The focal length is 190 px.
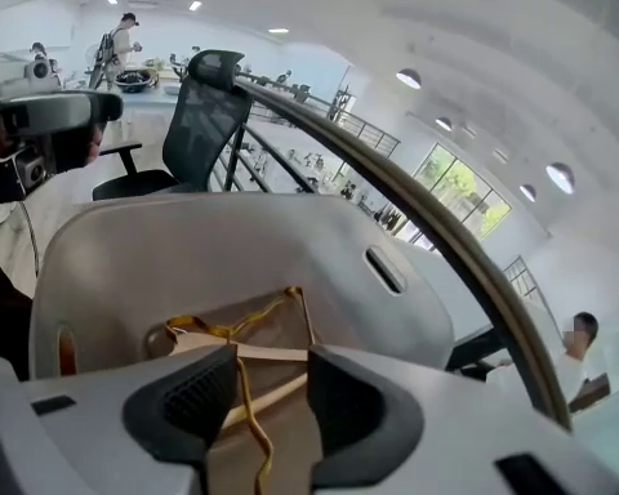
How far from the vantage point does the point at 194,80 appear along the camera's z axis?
2.234ft

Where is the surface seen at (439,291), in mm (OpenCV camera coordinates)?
(1228, 407, 1694)

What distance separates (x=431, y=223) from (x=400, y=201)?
3.47 inches

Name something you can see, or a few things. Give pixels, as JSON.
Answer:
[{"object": "container floor", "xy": [245, 328]}]

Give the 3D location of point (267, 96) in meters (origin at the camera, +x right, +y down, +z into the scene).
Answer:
(-0.157, -0.662, 0.705)

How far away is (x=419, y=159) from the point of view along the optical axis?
6509mm

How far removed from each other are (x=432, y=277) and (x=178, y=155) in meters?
2.20

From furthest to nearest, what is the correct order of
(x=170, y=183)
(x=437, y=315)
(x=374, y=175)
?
(x=170, y=183)
(x=374, y=175)
(x=437, y=315)

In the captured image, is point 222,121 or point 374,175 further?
point 222,121

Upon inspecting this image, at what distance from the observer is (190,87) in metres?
0.70

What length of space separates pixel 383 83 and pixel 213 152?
6365 millimetres

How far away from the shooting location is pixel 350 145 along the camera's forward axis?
20.10 inches

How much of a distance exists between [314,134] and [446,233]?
493mm

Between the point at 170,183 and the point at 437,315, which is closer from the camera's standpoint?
the point at 437,315

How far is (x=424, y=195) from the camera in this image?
410 mm

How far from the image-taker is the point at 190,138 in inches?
30.75

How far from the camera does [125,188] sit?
0.73 metres

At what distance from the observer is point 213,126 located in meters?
0.72
